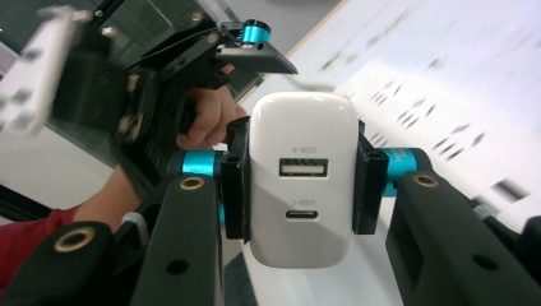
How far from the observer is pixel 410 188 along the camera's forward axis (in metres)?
0.073

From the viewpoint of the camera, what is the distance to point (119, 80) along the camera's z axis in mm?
180

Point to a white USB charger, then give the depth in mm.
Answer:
[304,177], 92 mm

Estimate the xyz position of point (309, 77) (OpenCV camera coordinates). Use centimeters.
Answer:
(6.1, -11.6, 42.0)

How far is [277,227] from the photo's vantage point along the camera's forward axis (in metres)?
0.095

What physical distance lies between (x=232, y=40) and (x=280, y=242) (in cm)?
12.9

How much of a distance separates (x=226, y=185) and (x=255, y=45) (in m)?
0.099

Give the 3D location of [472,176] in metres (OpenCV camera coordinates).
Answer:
(0.106, 0.012, 0.144)

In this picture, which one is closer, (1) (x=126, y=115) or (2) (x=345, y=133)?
(2) (x=345, y=133)

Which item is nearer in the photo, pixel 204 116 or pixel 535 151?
pixel 535 151

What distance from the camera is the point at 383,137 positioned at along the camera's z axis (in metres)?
0.204

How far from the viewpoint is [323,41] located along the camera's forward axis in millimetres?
473

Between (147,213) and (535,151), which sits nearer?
(147,213)

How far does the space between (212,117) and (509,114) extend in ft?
0.672

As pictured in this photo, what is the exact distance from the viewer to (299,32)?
153.7 centimetres

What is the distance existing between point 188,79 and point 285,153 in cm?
11.9

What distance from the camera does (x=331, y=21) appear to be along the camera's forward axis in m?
0.513

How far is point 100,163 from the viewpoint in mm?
1649
